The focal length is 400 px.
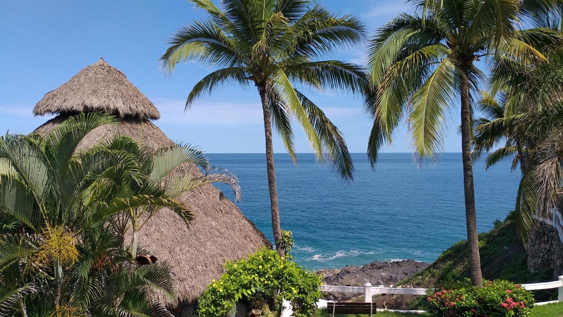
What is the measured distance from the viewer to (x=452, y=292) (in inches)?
322

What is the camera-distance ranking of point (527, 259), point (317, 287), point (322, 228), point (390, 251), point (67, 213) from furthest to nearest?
point (322, 228) → point (390, 251) → point (527, 259) → point (317, 287) → point (67, 213)

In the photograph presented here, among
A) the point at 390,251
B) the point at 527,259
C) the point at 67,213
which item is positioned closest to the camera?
the point at 67,213

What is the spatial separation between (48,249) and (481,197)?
60.6 meters

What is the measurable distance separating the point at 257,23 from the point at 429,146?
5038mm

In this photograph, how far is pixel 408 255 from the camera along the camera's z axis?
1168 inches

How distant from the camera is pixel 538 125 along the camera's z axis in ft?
27.6

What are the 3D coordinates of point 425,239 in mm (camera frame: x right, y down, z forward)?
(12357, 6982, 34594)

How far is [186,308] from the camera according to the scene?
9211mm

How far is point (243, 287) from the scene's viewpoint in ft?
24.1

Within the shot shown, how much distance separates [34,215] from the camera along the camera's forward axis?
5.83m

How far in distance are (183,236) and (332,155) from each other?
437 cm

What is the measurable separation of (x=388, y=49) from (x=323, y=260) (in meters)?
21.7

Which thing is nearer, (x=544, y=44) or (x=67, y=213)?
(x=67, y=213)

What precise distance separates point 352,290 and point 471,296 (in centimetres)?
296

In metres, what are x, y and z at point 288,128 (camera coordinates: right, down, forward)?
(0.21, -0.90, 12.11)

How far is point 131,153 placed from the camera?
6.33 meters

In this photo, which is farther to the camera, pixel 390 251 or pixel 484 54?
pixel 390 251

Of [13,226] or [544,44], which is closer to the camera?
[13,226]

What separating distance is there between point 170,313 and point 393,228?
114 feet

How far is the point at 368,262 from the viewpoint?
27891 millimetres

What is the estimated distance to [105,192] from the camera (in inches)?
235

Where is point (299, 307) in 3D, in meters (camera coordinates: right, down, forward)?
(0.35, 2.81, 7.61)
